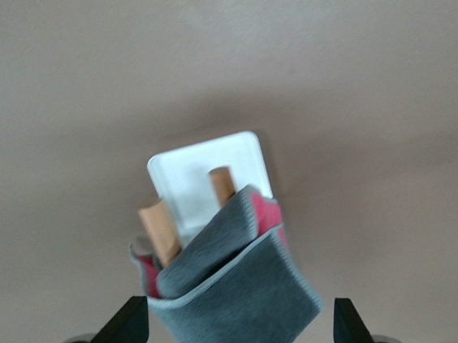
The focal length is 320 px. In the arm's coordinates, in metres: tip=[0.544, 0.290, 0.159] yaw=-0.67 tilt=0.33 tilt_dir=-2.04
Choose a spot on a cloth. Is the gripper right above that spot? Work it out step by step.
Cloth: at (235, 312)
Going straight down, the gripper lands at: (241, 256)
Offset right in the picture ≈ -0.005 m
Offset up in the picture ≈ -0.040 m
Picture right, in the arm's axes = (cos(yaw), sin(yaw)) = (cos(-0.67), sin(-0.67)) = (0.784, -0.621)
Picture up, in the arm's axes = (-sin(yaw), cos(yaw)) = (0.621, 0.784)
Move = offset right · picture right + offset up · picture up = -0.005 · (0.784, -0.621) + (-0.040) · (0.621, 0.784) = (-0.029, -0.028) m
New position = tip + move = (0.544, 0.290) + (-0.029, -0.028) = (0.515, 0.262) m
Distance to move = √((-0.029)² + (-0.028)²) = 0.040 m
Lined up (within 0.02 m)? 0.040 ≥ 0.02, so no
